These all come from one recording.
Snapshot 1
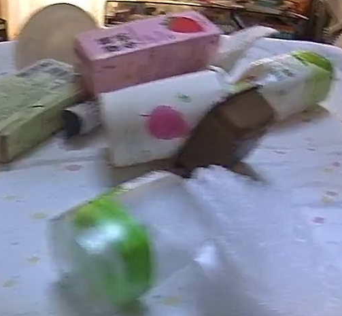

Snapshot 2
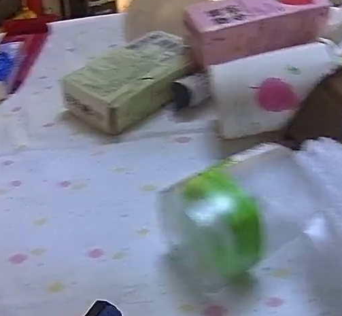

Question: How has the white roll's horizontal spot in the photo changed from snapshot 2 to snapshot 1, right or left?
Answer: Left.

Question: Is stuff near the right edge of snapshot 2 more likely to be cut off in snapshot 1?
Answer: No.

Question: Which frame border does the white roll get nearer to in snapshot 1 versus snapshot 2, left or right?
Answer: Left.

